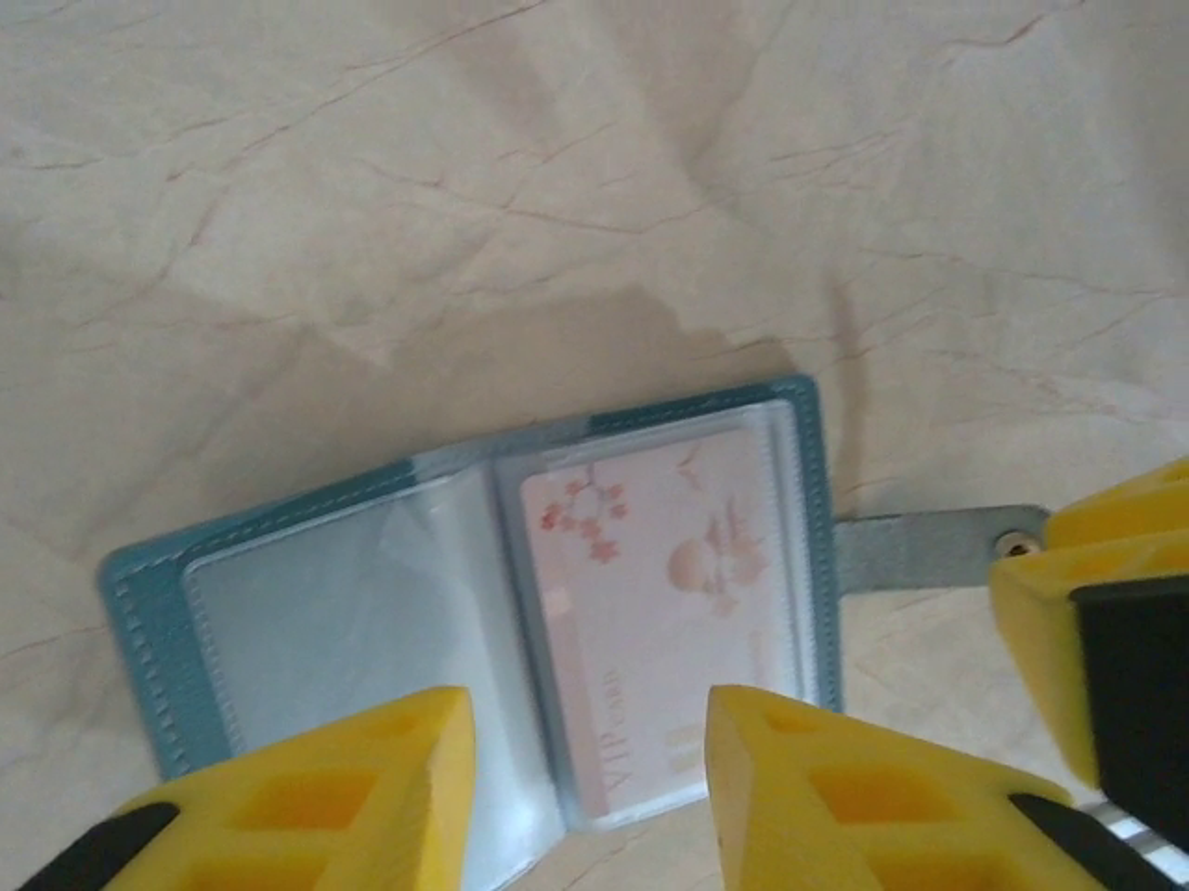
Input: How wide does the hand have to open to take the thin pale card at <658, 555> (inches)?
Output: 2.3 in wide.
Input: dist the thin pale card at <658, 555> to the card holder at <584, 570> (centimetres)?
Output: 1.7 cm
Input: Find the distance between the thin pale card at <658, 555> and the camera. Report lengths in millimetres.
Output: Depth: 164 mm.
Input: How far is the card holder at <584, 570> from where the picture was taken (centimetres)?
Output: Depth: 16.0 cm.
